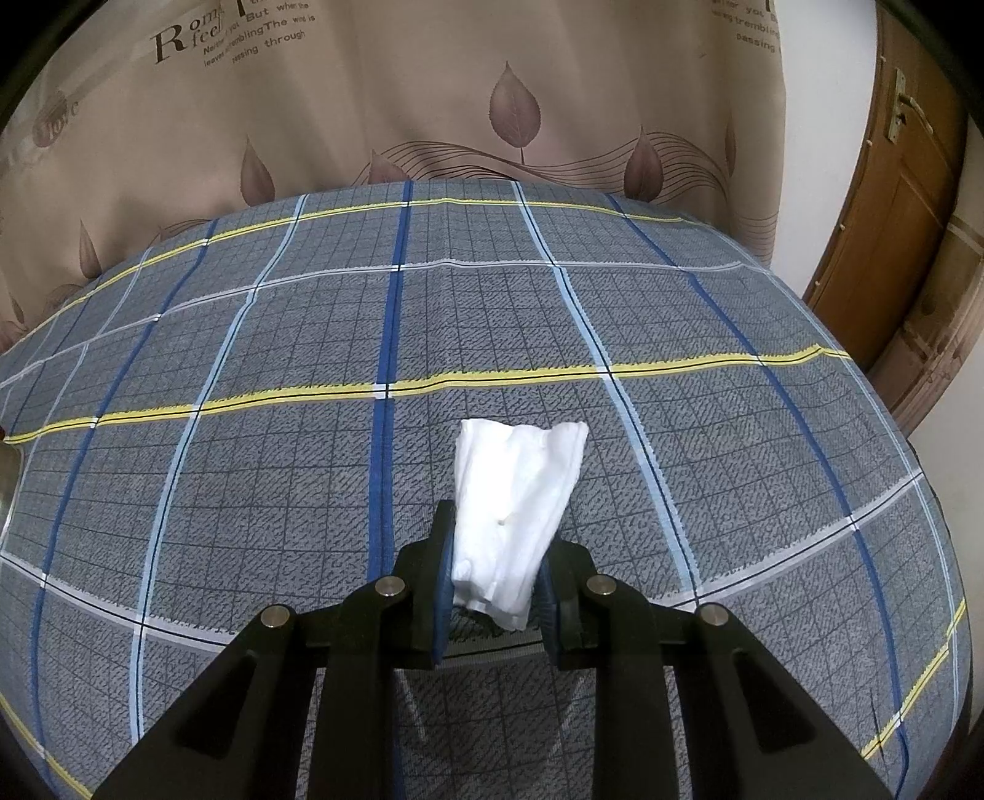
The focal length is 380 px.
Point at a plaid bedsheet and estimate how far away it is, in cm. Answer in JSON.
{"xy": [246, 492], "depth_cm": 12.6}
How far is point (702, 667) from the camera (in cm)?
5.3
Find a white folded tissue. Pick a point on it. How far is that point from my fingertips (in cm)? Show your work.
Where the fingertips would meet: at (493, 521), depth ≈ 12.9 cm
White folded tissue: at (516, 492), depth ≈ 10.9 cm
Forward = object depth - fingertip depth = 10.9 - 12.9 = -2.0 cm
Right of the fingertips ≈ 0.7 cm
Down from the fingertips ≈ -1.4 cm
Distance = √(forward² + right² + down²) = √((-2.0)² + 0.7² + (-1.4)²) = 2.5 cm
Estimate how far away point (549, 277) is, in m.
0.229
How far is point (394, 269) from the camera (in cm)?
22.8
